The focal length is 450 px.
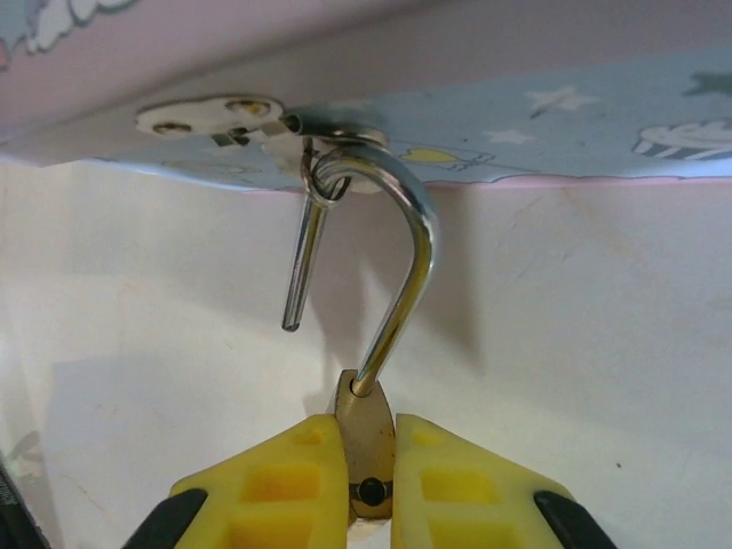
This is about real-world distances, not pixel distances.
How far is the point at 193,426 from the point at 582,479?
0.447 feet

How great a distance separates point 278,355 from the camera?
0.139 meters

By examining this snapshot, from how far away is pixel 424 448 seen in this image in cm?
7.5

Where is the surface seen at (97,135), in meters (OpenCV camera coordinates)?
(-0.039, -0.020, 0.066)

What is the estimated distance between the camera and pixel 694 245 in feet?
0.246

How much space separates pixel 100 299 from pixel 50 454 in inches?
4.56

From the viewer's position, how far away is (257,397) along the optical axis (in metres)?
0.145

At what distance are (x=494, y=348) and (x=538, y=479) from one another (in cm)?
3.4

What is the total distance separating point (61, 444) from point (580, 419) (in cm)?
28.0

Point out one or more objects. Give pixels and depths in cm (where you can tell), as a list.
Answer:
- tiny brass-gold padlock [365,419]: 8.6 cm
- small pale hasp plate [212,114]

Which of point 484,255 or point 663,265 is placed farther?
point 484,255

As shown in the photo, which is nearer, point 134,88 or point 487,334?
point 134,88

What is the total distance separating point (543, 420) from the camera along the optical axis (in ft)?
0.295

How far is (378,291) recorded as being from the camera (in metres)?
0.116

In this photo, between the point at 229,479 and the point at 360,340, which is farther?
the point at 360,340

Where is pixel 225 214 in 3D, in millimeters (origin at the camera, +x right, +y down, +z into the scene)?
(-48, -20, 157)

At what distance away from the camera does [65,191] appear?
9.95 inches

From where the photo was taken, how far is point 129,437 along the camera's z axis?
201 millimetres
